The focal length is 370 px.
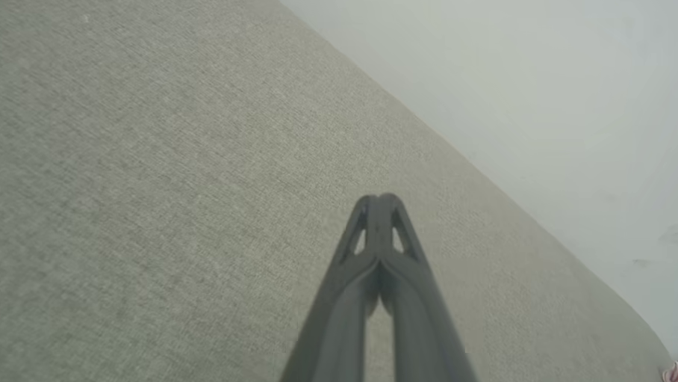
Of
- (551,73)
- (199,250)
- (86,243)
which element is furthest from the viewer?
(551,73)

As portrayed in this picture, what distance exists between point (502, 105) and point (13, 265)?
0.650m

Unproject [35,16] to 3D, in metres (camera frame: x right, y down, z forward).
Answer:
(-0.168, -0.097, 0.216)

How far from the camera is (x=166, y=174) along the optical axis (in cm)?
20.5

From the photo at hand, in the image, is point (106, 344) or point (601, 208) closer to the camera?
point (106, 344)

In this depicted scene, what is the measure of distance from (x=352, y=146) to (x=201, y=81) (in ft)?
0.409

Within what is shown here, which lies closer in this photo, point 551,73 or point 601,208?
point 551,73

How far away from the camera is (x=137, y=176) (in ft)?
0.644

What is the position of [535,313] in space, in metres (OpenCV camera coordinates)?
(0.189, 0.119, 0.329)

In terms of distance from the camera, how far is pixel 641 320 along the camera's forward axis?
52.9cm

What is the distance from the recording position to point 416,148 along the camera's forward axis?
38.7 centimetres

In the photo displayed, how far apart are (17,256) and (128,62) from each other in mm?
129

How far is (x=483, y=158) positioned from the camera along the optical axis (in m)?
0.685

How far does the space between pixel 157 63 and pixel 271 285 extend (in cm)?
16.0

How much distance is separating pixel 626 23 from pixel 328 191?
1.866ft

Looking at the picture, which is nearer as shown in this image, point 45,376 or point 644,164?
point 45,376

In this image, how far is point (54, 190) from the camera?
173 millimetres

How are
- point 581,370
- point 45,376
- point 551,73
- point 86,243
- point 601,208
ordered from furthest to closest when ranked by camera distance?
1. point 601,208
2. point 551,73
3. point 581,370
4. point 86,243
5. point 45,376

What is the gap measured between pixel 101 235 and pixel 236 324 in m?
0.071

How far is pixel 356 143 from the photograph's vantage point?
0.321 m

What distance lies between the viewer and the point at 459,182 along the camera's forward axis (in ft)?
1.322

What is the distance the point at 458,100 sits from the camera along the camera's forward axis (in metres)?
0.633

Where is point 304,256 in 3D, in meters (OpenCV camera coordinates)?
(-0.020, 0.039, 0.224)
